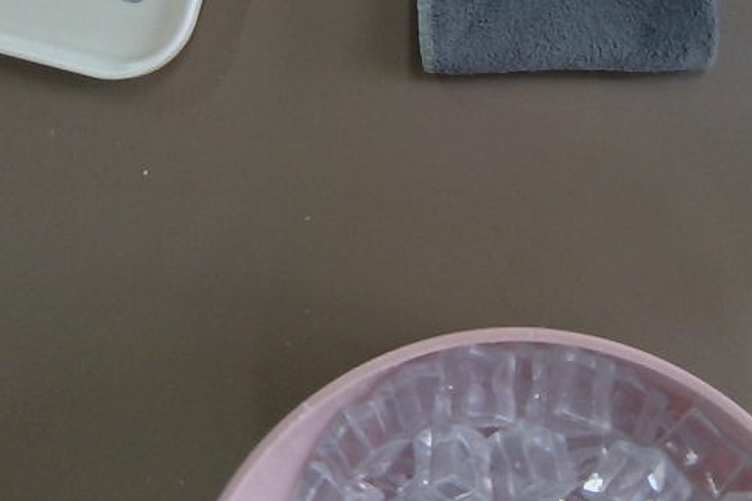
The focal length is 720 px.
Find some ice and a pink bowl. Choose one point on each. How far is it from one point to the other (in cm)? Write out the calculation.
Ice: pixel (713, 461), depth ≈ 22.6 cm
Pink bowl: pixel (256, 495), depth ≈ 22.2 cm
Offset in the image plane ≈ 14.3 cm
Depth offset = 22.6 - 22.2 = 0.4 cm
Straight-line distance = √(offset in the image plane² + depth offset²) = √(14.3² + 0.4²) = 14.3 cm
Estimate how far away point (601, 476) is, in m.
0.238
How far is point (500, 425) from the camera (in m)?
0.239
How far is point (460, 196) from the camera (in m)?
0.308
